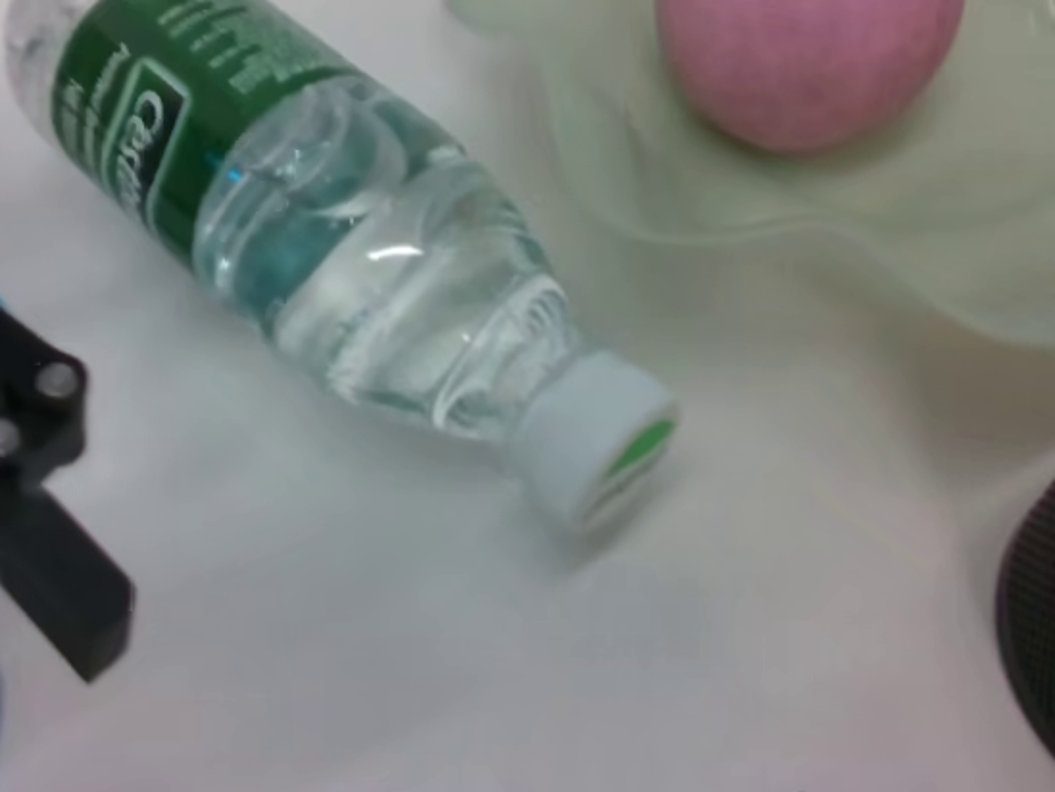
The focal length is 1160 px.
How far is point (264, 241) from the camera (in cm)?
23.1
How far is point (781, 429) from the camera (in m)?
0.252
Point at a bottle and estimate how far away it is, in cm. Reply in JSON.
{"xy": [318, 204], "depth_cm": 22.7}
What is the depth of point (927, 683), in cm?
22.2
